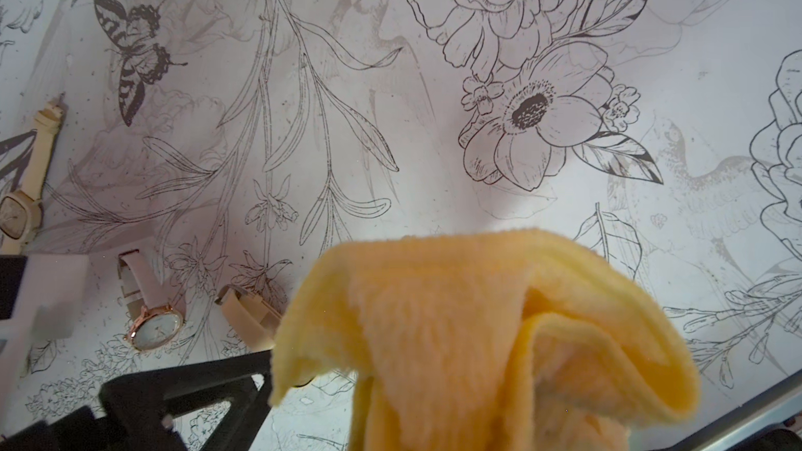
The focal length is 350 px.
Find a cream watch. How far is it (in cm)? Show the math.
Location: (156, 317)
Edge pixels: (117, 272), (165, 343)
Size in the image = √((165 - 117)² + (343 - 272)²) = 86 px
Actual size ≈ 6.0 cm
Distance = focal length · actual size / size in the image = 350 · 6.0 / 86 = 24.4 cm
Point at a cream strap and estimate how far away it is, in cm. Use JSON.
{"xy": [254, 317], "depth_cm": 22.8}
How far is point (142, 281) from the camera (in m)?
0.242
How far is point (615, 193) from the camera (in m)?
0.203
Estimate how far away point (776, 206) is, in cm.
18.9
